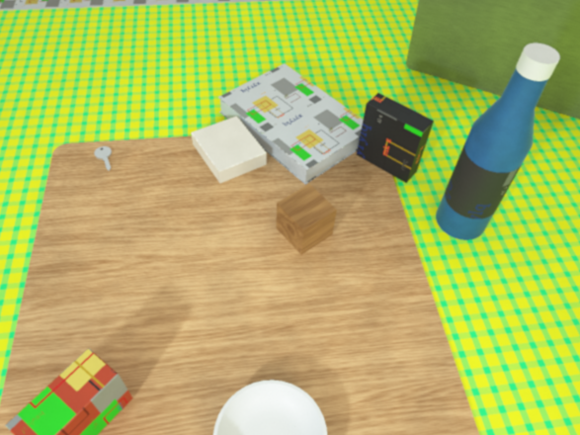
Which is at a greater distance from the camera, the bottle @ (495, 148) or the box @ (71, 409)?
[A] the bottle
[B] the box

A

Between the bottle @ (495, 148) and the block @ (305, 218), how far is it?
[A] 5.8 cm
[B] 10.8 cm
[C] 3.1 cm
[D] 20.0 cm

D

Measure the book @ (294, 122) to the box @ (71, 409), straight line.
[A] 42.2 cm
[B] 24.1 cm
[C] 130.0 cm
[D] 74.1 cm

A

